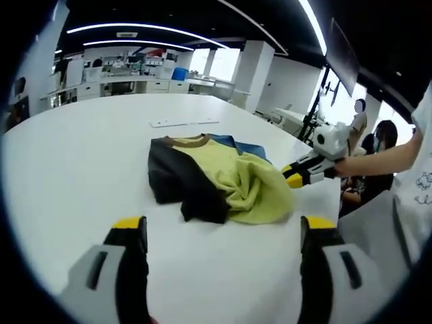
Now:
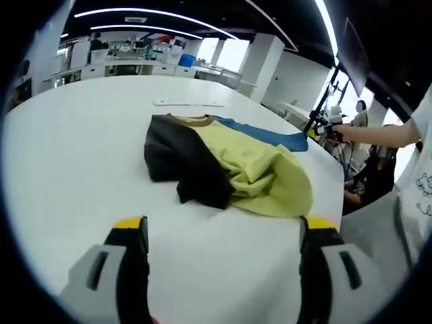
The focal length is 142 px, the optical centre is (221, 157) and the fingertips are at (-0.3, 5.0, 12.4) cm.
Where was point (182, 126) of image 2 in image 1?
[179, 151]
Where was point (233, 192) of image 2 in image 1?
[229, 208]
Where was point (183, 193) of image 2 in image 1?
[186, 212]
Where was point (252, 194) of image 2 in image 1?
[247, 207]
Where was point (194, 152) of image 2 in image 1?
[192, 175]
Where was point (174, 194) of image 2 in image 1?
[178, 214]
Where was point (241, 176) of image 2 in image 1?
[236, 194]
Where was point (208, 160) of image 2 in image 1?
[205, 182]
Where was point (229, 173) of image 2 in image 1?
[225, 193]
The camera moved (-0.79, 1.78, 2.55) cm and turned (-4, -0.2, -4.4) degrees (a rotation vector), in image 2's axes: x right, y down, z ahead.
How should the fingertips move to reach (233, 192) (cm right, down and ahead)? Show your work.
Match in image 1: (229, 208)
Lens distortion: small
Without the rotation = (229, 208) rotated by (4, 0.2, 4.4) degrees = (226, 198)
Shift in x = 226 - 233 = -7 px, too small to triangulate
Depth by eye ≈ 19.8 cm
Right of the camera = (x - centre x) · depth / focal length = (233 - 221) · 19.8 / 142 = 1.7 cm
Down from the camera = (y - centre y) · depth / focal length = (192 - 157) · 19.8 / 142 = 4.9 cm
Offset = (right, down, depth) - fingertips = (1.7, 4.9, 19.8) - (-0.3, 5.0, 12.4) = (2.0, -0.1, 7.4) cm
Between the fingers? no
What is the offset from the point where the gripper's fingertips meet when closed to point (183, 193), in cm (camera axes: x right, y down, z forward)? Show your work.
Match in image 1: (186, 212)
Lens distortion: small
Without the rotation = (186, 212) rotated by (4, 0.2, 4.4) degrees = (184, 198)
Shift in y = 198 - 193 = 5 px, too small to triangulate
Depth by eye ≈ 17.8 cm
Right of the camera ≈ -5.1 cm
Down from the camera ≈ 4.7 cm
Offset = (right, down, depth) - fingertips = (-5.1, 4.7, 17.8) - (-0.3, 5.0, 12.4) = (-4.8, -0.3, 5.4) cm
Between the fingers? no
